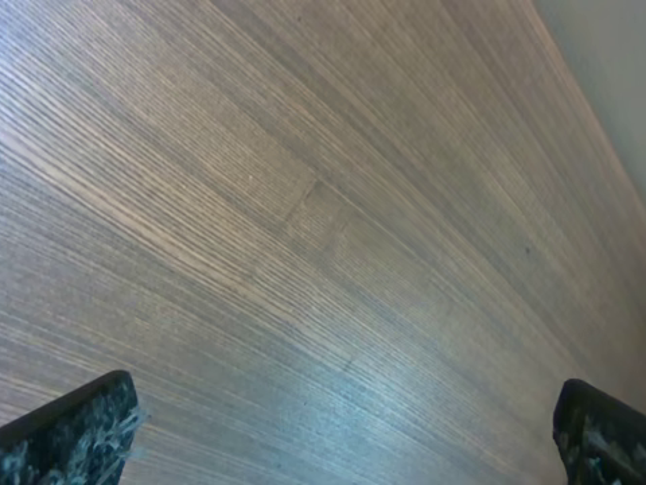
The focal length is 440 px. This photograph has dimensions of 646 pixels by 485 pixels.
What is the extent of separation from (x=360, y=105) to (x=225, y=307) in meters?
0.169

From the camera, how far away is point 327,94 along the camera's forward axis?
30.2 centimetres

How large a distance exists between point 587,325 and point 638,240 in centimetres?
15.1

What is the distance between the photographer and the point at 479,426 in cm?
40.2

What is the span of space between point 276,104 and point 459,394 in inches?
11.47

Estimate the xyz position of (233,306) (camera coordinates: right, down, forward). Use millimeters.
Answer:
(-55, 40, 278)

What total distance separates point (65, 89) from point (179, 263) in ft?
0.348

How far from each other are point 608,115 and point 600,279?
189 millimetres

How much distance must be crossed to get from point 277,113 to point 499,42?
0.772 feet

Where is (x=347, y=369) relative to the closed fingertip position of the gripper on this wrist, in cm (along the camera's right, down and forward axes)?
(1.3, 6.1, 22.9)

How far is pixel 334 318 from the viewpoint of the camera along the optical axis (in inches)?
12.41

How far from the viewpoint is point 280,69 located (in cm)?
28.4

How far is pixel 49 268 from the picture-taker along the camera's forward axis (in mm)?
230

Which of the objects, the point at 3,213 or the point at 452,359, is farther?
the point at 452,359

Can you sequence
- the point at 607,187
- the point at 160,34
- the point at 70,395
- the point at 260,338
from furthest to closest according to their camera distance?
the point at 607,187 → the point at 260,338 → the point at 160,34 → the point at 70,395

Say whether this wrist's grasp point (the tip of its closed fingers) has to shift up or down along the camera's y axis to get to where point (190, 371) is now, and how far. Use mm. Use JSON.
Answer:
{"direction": "down", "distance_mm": 43}

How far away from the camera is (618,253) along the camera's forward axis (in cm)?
51.2

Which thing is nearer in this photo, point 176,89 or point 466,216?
point 176,89

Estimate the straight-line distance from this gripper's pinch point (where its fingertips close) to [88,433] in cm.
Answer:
5.0

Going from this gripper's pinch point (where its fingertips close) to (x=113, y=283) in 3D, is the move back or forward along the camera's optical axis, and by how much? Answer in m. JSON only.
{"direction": "forward", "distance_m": 0.149}

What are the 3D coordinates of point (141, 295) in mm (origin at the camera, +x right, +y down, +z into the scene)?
(-101, 30, 252)

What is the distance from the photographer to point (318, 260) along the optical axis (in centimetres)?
30.6

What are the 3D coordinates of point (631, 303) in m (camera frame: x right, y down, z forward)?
(0.402, 0.080, 0.537)

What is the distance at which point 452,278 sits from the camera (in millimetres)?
372

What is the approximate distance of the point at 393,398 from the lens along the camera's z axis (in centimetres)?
34.7

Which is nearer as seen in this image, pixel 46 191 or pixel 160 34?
pixel 46 191

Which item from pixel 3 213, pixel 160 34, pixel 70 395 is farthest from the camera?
pixel 160 34
